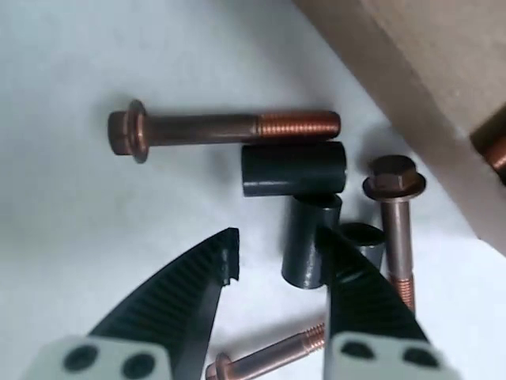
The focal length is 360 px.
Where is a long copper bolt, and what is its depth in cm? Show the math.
Pixel: (220, 131)
Endpoints: (108, 130), (322, 141)
Size in pixels = sqrt((322 - 108)**2 + (141 - 130)**2) = 214 px
Physical size ~ 6.6 cm
Depth = focal length * physical size / size in pixels = 360 * 6.6 / 214 = 11.1 cm
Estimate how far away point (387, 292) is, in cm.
9.6
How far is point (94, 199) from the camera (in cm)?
13.0
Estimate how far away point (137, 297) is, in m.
0.095
